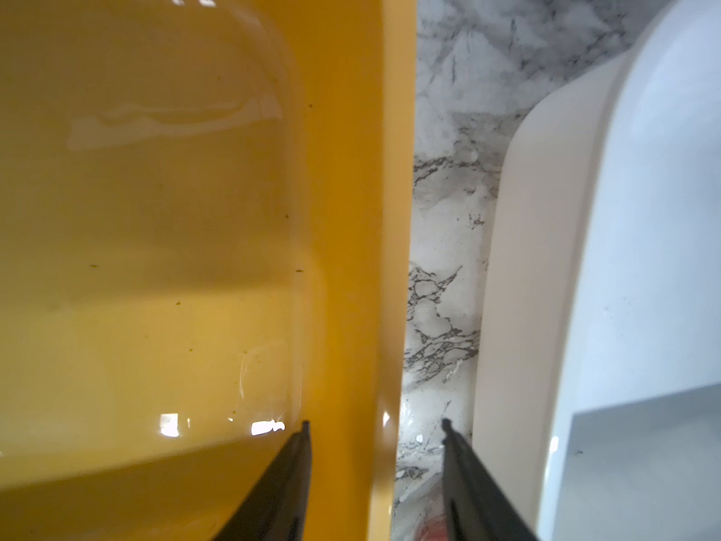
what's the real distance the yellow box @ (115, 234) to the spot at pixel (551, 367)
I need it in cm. roughly 16.5 cm
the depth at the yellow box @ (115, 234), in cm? 11.7 cm.
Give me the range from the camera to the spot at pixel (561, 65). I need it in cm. Somewhere near 14.7 cm.
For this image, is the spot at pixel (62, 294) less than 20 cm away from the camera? yep
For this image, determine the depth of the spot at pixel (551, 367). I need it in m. It's roughly 0.102 m from the lens.
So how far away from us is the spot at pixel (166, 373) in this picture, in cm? Roughly 12.7 cm from the viewpoint.
